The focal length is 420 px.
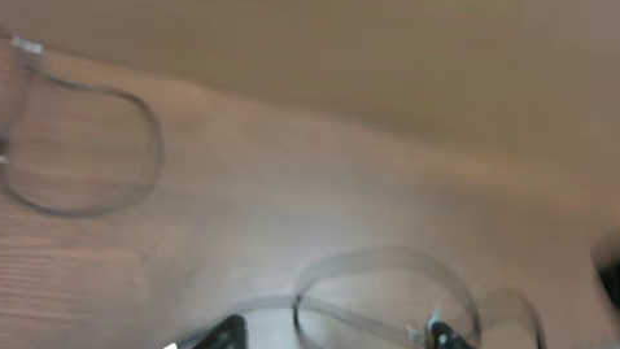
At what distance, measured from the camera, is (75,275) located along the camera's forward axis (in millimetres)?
486

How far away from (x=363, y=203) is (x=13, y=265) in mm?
425

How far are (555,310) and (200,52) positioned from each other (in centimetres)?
64.2

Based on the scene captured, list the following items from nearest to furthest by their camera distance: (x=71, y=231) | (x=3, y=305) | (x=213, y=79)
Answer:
(x=3, y=305), (x=71, y=231), (x=213, y=79)

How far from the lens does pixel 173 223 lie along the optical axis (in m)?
0.53

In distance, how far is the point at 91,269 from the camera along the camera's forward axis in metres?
0.49

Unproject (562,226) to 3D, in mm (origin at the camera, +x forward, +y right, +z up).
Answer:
(684, 432, -89)

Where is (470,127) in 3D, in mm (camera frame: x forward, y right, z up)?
(669, 261, 76)

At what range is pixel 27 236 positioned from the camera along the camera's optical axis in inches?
19.33

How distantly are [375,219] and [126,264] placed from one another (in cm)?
32.6

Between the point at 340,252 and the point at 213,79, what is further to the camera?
the point at 213,79

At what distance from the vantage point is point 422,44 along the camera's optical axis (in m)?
0.52

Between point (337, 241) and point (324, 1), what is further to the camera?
point (337, 241)

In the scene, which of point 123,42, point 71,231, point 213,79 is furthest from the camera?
point 213,79

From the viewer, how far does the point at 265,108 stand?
0.64 m

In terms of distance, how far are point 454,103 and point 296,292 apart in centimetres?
35.5

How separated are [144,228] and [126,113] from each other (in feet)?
0.53

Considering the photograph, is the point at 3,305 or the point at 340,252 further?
the point at 340,252

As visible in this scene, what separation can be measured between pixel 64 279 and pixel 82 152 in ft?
0.52

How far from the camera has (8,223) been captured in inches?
19.36

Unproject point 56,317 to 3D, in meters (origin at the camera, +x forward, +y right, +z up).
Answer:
(0.465, -0.271, -0.153)

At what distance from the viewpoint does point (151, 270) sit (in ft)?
1.66

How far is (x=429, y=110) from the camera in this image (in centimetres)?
63.7
